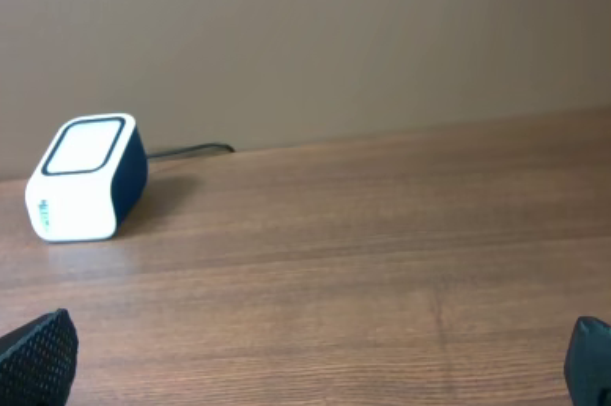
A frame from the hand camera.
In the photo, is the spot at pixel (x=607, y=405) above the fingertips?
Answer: no
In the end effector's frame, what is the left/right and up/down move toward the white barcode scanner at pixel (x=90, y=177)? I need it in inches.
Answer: left by 8.7 inches and down by 5.9 inches
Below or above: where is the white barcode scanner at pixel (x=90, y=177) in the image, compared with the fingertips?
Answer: above
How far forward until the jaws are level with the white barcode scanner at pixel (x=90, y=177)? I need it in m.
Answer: 0.355 metres
